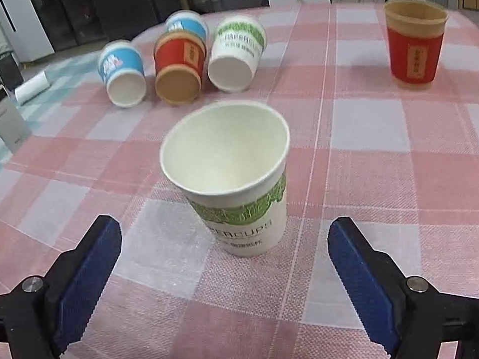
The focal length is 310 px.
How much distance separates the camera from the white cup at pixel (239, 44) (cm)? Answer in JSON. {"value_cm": 34.3}
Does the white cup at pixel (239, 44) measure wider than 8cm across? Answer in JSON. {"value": false}
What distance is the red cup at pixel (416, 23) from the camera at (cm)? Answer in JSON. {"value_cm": 23.3}
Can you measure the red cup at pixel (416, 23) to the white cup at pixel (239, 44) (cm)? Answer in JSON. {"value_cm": 19.8}
